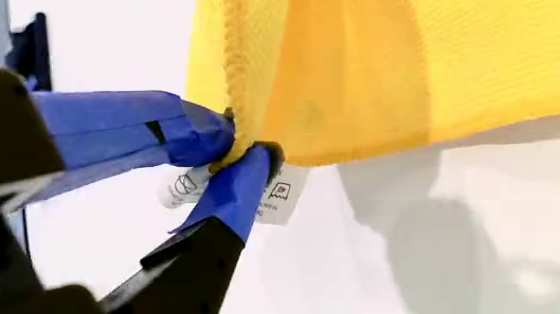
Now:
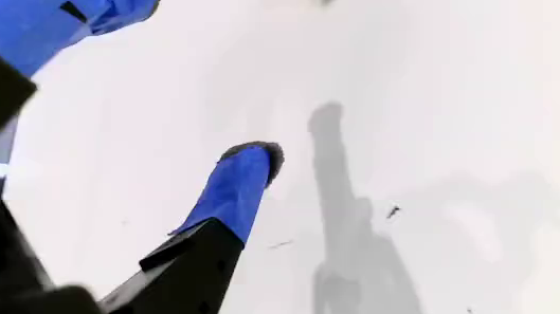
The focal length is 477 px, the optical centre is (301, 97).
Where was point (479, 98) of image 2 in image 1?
out of view
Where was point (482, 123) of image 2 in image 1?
out of view
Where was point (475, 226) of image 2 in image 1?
out of view
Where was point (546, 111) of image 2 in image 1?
out of view
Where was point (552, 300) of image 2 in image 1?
out of view
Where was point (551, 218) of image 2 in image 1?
out of view
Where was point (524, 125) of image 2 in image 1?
out of view
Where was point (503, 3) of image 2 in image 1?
out of view
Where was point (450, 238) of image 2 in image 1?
out of view
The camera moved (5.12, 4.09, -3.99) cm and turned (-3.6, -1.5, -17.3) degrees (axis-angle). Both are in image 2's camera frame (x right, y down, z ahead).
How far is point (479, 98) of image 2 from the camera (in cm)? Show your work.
In image 1: out of view, so can't triangulate
Estimated depth ≈ 15.8 cm
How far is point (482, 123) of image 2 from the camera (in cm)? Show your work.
In image 1: out of view, so can't triangulate
Estimated depth ≈ 15.6 cm
